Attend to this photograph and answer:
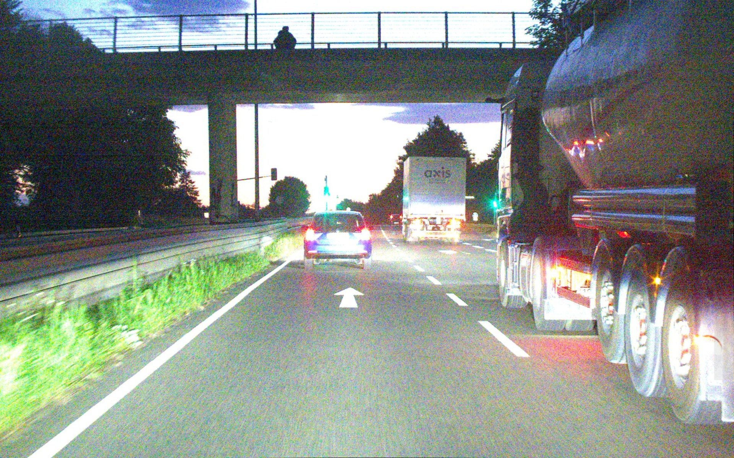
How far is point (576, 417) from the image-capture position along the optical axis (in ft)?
30.9

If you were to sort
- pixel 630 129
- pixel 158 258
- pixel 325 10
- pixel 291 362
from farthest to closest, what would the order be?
pixel 325 10 > pixel 158 258 > pixel 291 362 > pixel 630 129

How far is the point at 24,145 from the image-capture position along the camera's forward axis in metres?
66.5

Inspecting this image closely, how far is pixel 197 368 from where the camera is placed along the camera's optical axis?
1187 centimetres

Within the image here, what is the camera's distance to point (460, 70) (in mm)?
36047

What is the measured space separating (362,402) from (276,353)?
328cm

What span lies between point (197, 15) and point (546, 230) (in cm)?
1986

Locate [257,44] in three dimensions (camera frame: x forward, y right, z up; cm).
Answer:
(3544, -291, 485)

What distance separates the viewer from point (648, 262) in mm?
10492

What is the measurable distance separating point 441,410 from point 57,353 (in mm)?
2954

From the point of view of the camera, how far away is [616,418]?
9308 millimetres

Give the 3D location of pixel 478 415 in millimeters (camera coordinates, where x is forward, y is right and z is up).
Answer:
(9482, 822, -1374)

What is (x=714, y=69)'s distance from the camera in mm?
8609

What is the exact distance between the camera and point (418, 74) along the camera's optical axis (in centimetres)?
3633

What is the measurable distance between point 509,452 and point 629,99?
4171 mm

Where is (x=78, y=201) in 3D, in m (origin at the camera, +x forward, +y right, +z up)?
(78.20, -17.06, 1.34)

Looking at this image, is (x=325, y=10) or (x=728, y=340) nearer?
(x=728, y=340)

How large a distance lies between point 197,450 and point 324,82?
2914 cm

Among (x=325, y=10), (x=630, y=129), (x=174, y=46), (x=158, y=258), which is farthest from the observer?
(x=174, y=46)

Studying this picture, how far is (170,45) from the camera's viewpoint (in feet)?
137

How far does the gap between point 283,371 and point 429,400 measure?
1993 millimetres

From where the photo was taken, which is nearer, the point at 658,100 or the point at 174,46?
the point at 658,100

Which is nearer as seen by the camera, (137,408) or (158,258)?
(137,408)
